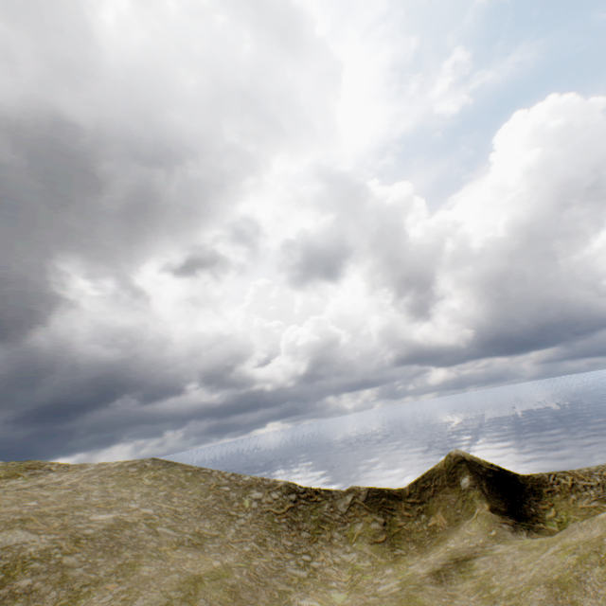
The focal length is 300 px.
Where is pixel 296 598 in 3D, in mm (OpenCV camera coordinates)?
(-303, 14557, 14906)

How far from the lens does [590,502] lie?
22.7m

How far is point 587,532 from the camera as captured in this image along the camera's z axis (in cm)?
1131

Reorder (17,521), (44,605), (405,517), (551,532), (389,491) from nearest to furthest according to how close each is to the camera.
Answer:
(44,605) → (17,521) → (551,532) → (405,517) → (389,491)

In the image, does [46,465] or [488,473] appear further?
[46,465]

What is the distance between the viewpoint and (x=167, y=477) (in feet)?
93.8

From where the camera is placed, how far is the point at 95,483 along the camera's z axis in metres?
24.5

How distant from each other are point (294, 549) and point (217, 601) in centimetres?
1091

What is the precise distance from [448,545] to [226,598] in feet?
47.7

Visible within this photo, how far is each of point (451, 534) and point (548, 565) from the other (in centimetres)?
1301

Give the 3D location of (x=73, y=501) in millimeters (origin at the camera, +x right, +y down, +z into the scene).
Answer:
(-14623, 12633, 19297)

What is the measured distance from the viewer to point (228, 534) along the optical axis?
2114cm

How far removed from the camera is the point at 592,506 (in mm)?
22359

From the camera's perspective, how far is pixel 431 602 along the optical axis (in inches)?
454

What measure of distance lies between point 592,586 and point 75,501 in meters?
25.6

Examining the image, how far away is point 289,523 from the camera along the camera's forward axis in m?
24.8

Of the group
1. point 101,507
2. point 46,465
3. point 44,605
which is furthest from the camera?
point 46,465

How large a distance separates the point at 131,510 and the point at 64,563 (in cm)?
747

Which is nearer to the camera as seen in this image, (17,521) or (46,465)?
(17,521)

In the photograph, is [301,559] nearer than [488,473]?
Yes

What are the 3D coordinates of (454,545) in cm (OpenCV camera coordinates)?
(962, 1547, 1930)

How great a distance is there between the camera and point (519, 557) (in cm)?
1321

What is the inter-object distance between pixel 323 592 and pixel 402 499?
12807mm
